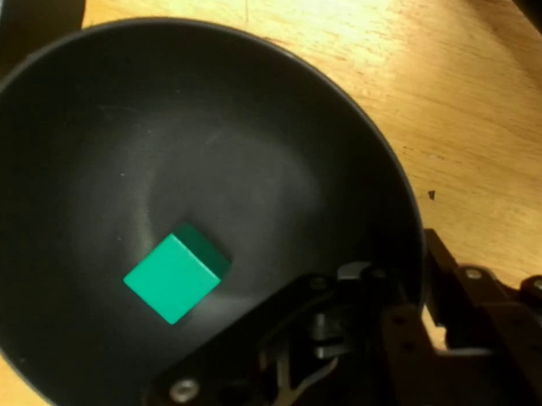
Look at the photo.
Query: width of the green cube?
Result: Roughly 0.038 m
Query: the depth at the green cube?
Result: Roughly 0.184 m
